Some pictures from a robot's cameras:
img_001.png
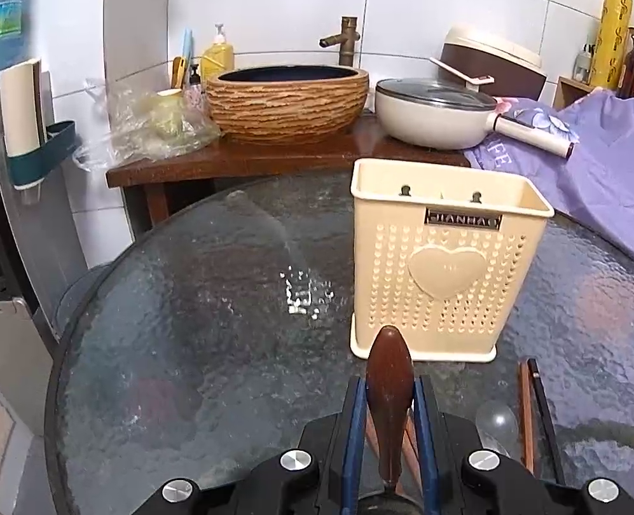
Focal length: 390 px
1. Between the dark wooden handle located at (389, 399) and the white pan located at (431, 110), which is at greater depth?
the white pan
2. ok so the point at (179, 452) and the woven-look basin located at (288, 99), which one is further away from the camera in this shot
the woven-look basin located at (288, 99)
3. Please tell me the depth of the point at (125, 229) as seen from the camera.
~90.5 cm
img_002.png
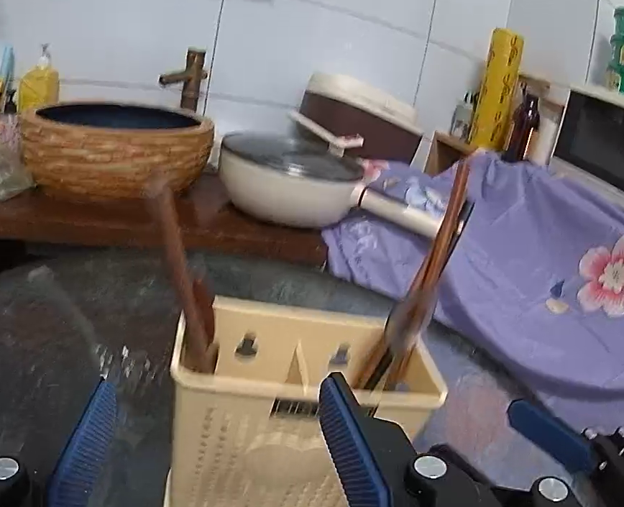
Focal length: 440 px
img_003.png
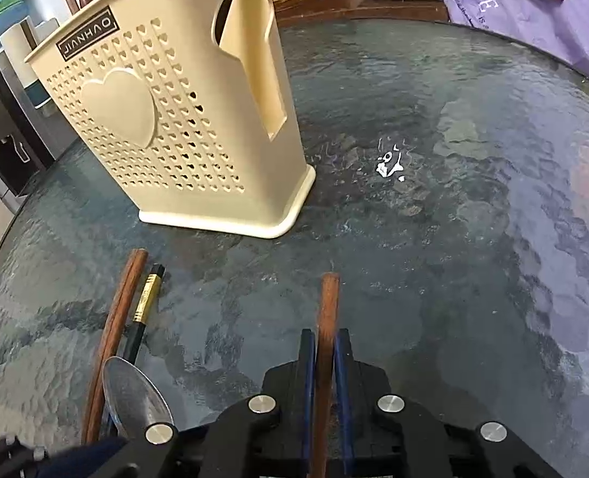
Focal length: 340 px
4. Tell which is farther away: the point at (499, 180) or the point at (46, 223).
the point at (46, 223)
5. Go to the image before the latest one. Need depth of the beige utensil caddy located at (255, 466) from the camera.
~21.8 cm
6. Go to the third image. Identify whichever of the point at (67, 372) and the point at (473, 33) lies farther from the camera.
the point at (473, 33)
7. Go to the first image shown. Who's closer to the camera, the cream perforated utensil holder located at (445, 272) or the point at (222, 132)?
the cream perforated utensil holder located at (445, 272)
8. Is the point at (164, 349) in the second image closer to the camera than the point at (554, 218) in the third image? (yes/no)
no
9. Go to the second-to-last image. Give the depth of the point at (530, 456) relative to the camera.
~41.1 cm
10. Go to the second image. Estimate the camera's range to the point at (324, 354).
~27.3 cm
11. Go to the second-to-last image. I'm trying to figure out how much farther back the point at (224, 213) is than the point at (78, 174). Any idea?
~17.2 cm
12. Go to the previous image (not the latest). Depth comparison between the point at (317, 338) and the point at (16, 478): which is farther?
the point at (317, 338)
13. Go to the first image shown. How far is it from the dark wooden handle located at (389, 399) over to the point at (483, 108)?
~78.7 cm
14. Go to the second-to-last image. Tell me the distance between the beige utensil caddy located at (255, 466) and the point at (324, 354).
~8.3 cm
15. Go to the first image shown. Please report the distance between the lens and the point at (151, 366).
~33.0 cm
